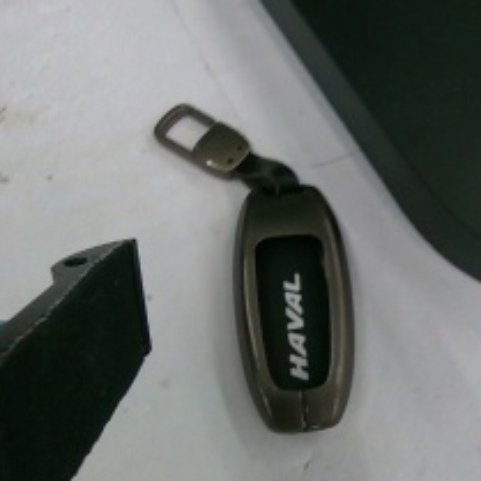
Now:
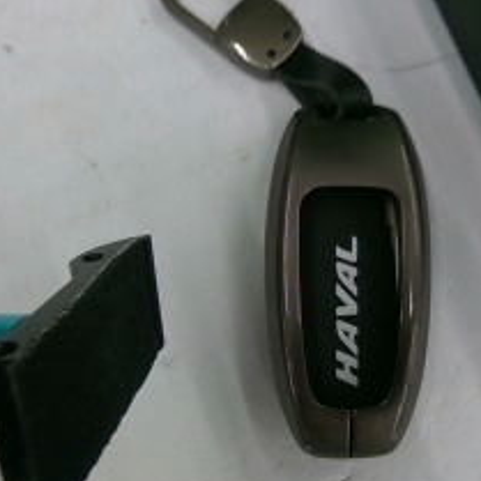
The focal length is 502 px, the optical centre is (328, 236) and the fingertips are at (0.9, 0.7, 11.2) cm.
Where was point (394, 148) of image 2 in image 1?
[317, 208]
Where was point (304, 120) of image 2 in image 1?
[254, 198]
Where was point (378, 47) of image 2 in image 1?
[304, 151]
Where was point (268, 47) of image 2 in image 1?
[227, 156]
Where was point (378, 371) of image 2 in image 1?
[321, 364]
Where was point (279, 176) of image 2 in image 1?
[239, 234]
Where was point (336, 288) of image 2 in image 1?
[286, 310]
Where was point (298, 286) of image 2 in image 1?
[257, 308]
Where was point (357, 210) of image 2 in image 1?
[297, 254]
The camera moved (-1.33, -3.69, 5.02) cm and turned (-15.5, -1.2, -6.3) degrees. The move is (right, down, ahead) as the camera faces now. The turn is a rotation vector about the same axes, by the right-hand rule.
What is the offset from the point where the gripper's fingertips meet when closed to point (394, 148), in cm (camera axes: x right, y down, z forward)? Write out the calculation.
Same point in image 1: (317, 208)
Lens distortion: small
With the camera's turn undone = (317, 208) rotated by (15.5, 1.2, 6.3) degrees = (338, 66)
Shift in y = 66 - 148 = -82 px
Pixels from centre = 66 - 236 = -170 px
Depth = (focal length * move down - pixels from centre * move ahead) / shift = (502 * (-3.69) - (-170) * 5.02) / (-82) = (-1852.38 - (-853.4)) / (-82) = -998.98 / (-82) = 12.2 cm
Right of the camera = (x - centre x) * depth / focal length = (394 - 328) * 12.2 / 502 = 1.6 cm
Down from the camera = (y - centre y) * depth / focal length = (148 - 236) * 12.2 / 502 = -2.1 cm
From the fingertips = (right, down, depth) - fingertips = (1.6, -2.1, 12.2) - (0.9, 0.7, 11.2) = (0.7, -2.8, 1.0) cm
Is that point where the fingertips would close? no
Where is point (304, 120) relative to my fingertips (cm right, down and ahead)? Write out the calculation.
Same point in image 1: (254, 198)
Lens distortion: small
With the camera's turn undone = (254, 198) rotated by (15.5, 1.2, 6.3) degrees = (273, 48)
Shift in y = 48 - 120 = -72 px
Pixels from centre = 48 - 236 = -188 px
Depth = (focal length * move down - pixels from centre * move ahead) / shift = (502 * (-3.69) - (-188) * 5.02) / (-72) = (-1852.38 - (-943.76)) / (-72) = -908.62 / (-72) = 12.6 cm
Right of the camera = (x - centre x) * depth / focal length = (304 - 328) * 12.6 / 502 = -0.6 cm
Down from the camera = (y - centre y) * depth / focal length = (120 - 236) * 12.6 / 502 = -2.9 cm
From the fingertips = (right, down, depth) - fingertips = (-0.6, -2.9, 12.6) - (0.9, 0.7, 11.2) = (-1.5, -3.6, 1.4) cm
Is that point where the fingertips would close? no
